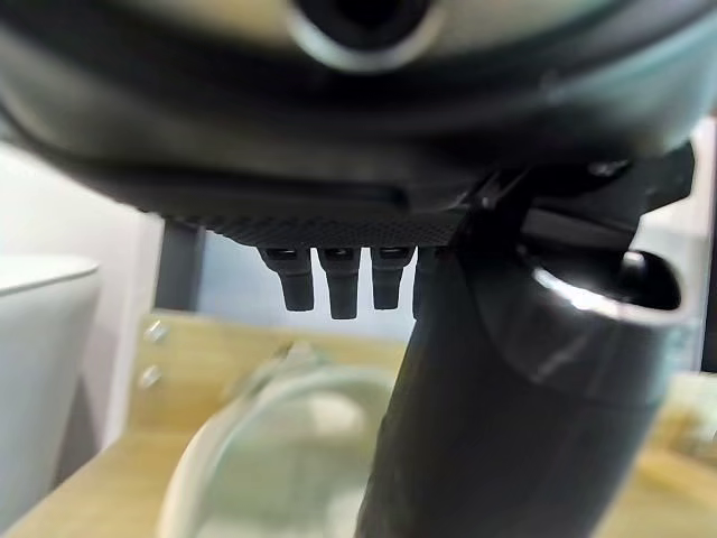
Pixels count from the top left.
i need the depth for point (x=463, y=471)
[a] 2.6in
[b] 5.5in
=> a
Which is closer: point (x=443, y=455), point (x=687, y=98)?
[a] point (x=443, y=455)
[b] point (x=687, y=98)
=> b
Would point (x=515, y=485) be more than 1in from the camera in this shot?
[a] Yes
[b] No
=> a
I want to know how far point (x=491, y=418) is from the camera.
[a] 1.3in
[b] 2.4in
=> b
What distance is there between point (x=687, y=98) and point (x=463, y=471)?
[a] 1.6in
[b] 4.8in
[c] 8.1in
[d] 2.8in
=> d
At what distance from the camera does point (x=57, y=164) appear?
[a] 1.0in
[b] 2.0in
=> b
